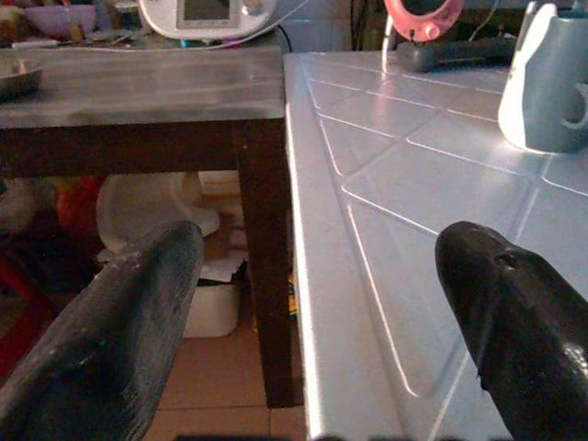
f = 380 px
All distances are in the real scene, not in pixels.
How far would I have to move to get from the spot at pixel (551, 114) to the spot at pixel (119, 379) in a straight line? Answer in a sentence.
A string stretched from the spot at pixel (551, 114) to the spot at pixel (119, 379) would measure 30.7 centimeters.

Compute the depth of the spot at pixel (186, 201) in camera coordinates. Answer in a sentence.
In camera coordinates, the spot at pixel (186, 201) has a depth of 93.8 centimeters.

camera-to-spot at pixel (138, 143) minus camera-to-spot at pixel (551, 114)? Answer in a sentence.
Subtracting the depth of the spot at pixel (551, 114) from that of the spot at pixel (138, 143) gives 17.2 centimeters.

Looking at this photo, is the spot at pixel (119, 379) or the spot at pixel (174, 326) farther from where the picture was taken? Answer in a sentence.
From the camera's viewpoint, the farther of the spot at pixel (119, 379) and the spot at pixel (174, 326) is the spot at pixel (174, 326).

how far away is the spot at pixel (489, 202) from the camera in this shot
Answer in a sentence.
The z-distance from the camera to the spot at pixel (489, 202) is 22.3 centimeters.

